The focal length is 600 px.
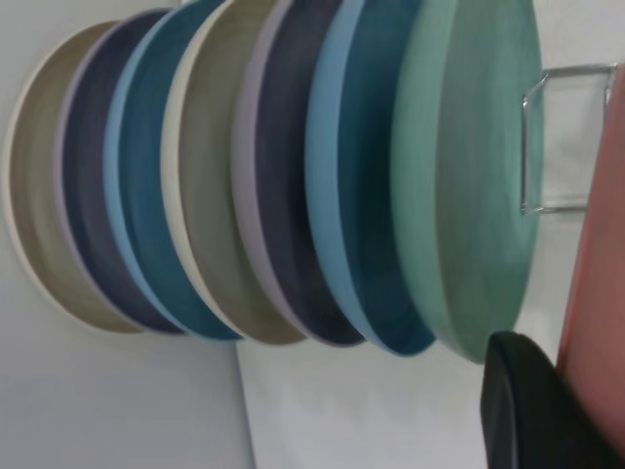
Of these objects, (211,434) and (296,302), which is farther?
(211,434)

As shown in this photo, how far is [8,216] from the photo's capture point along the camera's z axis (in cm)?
32.4

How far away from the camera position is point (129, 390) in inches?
16.37

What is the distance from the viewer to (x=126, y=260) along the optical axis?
0.954 feet

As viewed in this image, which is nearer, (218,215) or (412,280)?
(412,280)

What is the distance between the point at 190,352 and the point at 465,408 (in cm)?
21.0

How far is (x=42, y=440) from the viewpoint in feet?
1.191

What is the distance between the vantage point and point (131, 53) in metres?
0.330

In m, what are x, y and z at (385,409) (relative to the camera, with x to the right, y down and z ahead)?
(0.050, 0.129, 0.458)

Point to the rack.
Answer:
(525, 148)

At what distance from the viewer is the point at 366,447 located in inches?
18.57

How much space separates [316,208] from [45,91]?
0.651 feet

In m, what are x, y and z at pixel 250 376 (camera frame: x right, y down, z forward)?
(-0.058, 0.114, 0.507)

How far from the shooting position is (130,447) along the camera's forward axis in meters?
0.416

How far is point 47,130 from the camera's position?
34.0 cm

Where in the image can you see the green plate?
(469, 175)

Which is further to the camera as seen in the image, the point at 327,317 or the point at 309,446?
the point at 309,446

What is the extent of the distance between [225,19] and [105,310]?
0.597 ft

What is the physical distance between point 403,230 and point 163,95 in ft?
0.490
